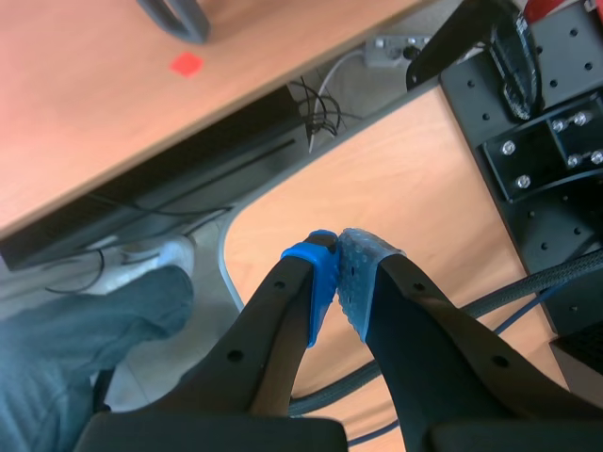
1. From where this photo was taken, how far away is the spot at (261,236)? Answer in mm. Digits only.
325
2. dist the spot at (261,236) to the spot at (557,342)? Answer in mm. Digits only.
279
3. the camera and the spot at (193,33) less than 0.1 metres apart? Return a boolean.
false
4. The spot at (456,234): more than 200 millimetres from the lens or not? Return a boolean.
true
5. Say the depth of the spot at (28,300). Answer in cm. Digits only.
92.7
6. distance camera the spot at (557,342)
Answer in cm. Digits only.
32.6
